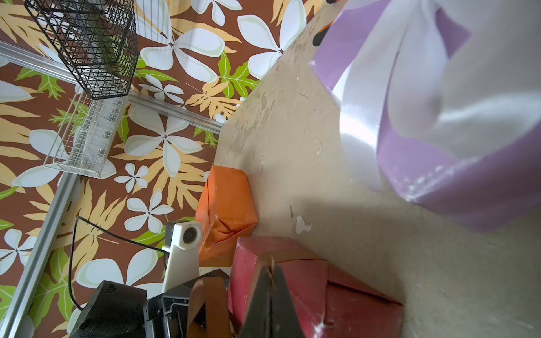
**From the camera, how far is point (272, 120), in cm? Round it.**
Roughly 38cm

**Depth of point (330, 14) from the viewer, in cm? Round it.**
Roughly 28cm

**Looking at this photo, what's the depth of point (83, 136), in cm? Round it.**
Roughly 60cm

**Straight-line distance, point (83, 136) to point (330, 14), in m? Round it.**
Roughly 0.75m

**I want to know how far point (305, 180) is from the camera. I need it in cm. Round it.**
Roughly 25cm

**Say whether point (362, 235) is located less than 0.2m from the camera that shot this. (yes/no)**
Yes

